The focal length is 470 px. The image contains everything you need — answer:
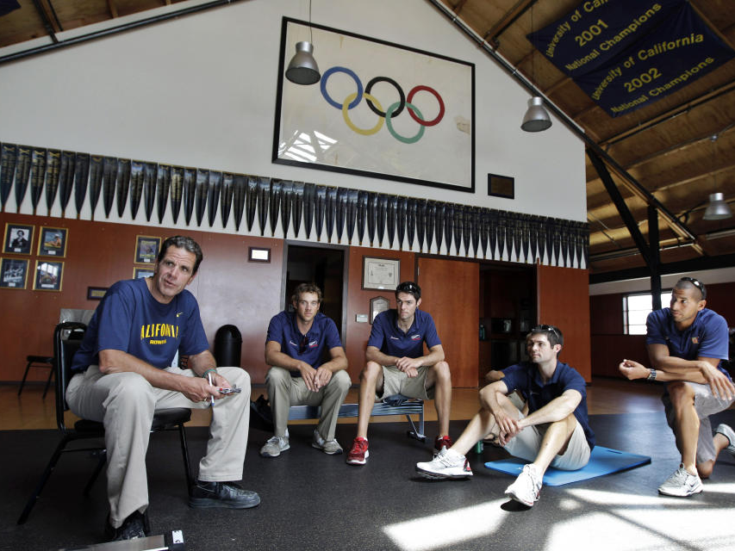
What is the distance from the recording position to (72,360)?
6.20 feet

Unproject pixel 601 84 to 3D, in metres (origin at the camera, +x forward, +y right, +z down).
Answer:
(6.61, 3.35, -2.73)

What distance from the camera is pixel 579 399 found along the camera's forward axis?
2.30 meters

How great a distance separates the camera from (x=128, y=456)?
5.13 ft

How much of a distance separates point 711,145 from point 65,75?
30.3 ft

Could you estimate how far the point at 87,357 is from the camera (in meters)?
1.86

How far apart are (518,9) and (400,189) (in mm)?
3256

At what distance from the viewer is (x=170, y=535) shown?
1.59 meters

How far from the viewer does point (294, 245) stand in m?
6.25

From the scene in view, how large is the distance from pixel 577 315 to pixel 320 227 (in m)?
4.53

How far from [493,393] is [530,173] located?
6058mm

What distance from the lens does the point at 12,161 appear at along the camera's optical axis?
536 centimetres

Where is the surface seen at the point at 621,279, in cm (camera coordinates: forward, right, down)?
(1082, 598, 9)

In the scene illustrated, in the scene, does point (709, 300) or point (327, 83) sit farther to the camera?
point (709, 300)

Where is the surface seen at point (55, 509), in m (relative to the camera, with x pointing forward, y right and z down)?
(1.88, -1.23, 0.92)

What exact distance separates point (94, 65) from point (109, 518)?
19.3ft

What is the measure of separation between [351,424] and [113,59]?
17.2 feet

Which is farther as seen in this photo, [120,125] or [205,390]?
[120,125]

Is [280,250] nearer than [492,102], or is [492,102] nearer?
[280,250]

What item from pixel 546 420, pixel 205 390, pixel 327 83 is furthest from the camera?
pixel 327 83

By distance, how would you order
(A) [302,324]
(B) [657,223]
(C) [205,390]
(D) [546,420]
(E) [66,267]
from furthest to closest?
(B) [657,223], (E) [66,267], (A) [302,324], (D) [546,420], (C) [205,390]

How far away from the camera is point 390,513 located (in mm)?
1923

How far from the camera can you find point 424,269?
6.84 m
